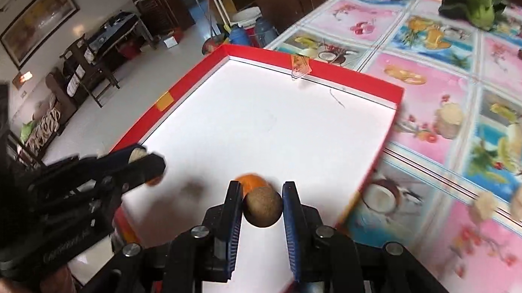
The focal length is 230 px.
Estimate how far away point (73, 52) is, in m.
2.114
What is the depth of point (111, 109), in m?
2.342
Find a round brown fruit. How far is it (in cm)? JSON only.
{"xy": [263, 206], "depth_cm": 10.9}
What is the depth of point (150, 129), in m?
0.283
